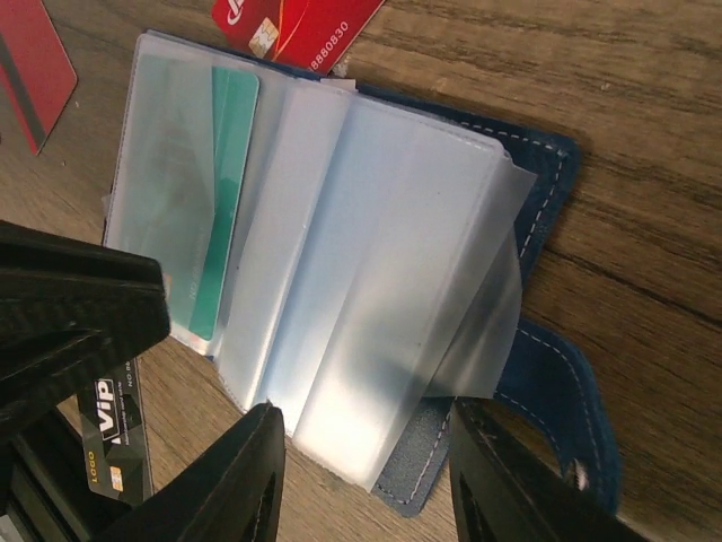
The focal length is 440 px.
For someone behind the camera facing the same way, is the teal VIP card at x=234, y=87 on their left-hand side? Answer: yes
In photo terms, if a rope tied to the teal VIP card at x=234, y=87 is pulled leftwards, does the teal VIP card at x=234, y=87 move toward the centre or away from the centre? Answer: away from the centre
